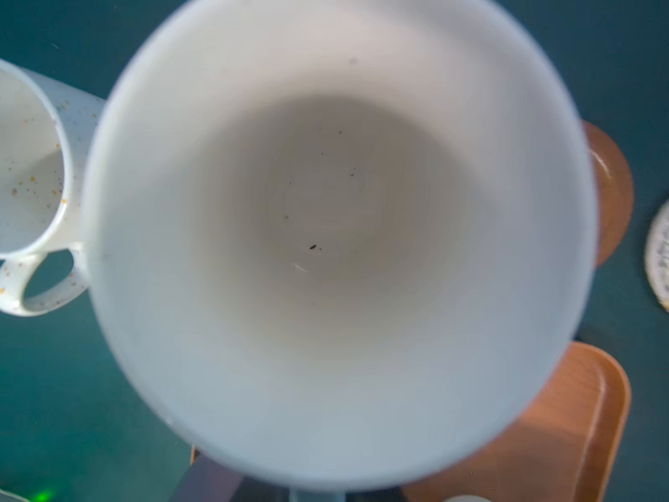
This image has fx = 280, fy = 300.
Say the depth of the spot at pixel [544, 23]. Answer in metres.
0.193m
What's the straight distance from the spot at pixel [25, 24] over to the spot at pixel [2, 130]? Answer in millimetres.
137mm
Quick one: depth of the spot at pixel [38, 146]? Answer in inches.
6.4in
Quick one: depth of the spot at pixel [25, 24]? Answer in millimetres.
198mm
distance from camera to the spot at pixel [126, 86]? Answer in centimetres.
3.8cm
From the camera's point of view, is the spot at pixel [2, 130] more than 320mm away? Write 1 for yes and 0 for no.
0
